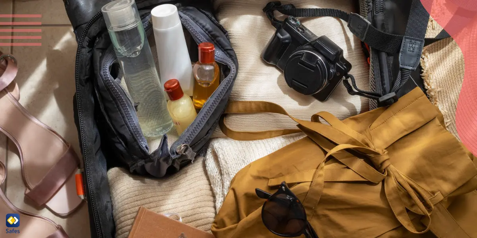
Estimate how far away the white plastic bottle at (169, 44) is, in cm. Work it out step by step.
Edge pixels: (171, 3), (184, 93)
Physical size ≈ 15.8 cm
Size in pixels = √((184 - 171)² + (93 - 3)²) = 91 px
Focal length ≈ 320 px
Depth = focal length × physical size / size in pixels = 320 × 15.8 / 91 = 55.6 cm
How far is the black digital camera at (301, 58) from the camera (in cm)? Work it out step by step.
Edge pixels: (273, 35), (338, 84)
Physical size ≈ 15.3 cm
Size in pixels = √((338 - 273)² + (84 - 35)²) = 81 px
Depth = focal length × physical size / size in pixels = 320 × 15.3 / 81 = 60.4 cm
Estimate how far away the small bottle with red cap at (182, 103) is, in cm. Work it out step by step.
Edge pixels: (168, 79), (186, 128)
Physical size ≈ 9.3 cm
Size in pixels = √((186 - 168)² + (128 - 79)²) = 52 px
Depth = focal length × physical size / size in pixels = 320 × 9.3 / 52 = 57.2 cm
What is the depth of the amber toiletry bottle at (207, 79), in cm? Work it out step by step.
Edge pixels: (202, 42), (201, 108)
Physical size ≈ 12.0 cm
Size in pixels = √((202 - 201)² + (108 - 42)²) = 66 px
Depth = focal length × physical size / size in pixels = 320 × 12.0 / 66 = 58.2 cm
